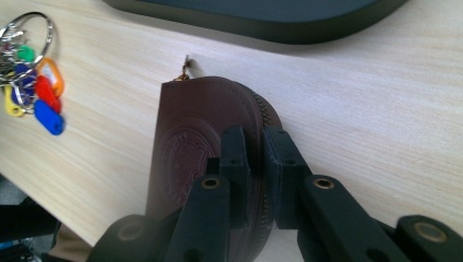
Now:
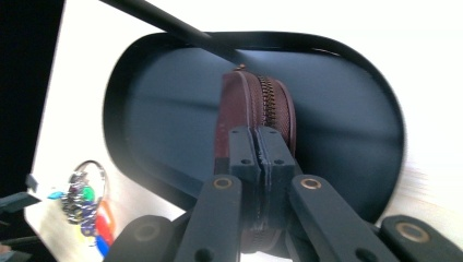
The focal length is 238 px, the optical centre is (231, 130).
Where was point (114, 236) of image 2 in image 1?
[61, 99]
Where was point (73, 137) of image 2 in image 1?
out of view
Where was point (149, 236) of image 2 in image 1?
on the gripper
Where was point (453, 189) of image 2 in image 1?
out of view
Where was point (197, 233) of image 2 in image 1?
on the gripper
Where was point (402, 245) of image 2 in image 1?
on the gripper
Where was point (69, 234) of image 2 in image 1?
out of view
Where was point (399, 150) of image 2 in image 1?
out of view
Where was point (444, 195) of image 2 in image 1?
out of view
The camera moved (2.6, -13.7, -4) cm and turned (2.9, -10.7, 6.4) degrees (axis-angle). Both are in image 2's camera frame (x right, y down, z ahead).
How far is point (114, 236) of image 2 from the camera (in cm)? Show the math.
Same point in image 1: (61, 99)
Lens distortion: small
Corrected for the turn = (61, 99) rotated by (-2.9, 10.7, -6.4) degrees = (120, 129)
Disparity in y = 129 - 236 = -107 px
Pixels from centre = 129 - 130 = -1 px
Depth = (focal length × move down - pixels from centre × move ahead) / disparity = (238 × (-13.7) - (-1) × (-4)) / (-107) = (-3260.6 - 4) / (-107) = -3264.6 / (-107) = 30.5 cm
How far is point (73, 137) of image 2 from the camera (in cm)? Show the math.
Same point in image 1: out of view, so can't triangulate
Depth ≈ 37.4 cm
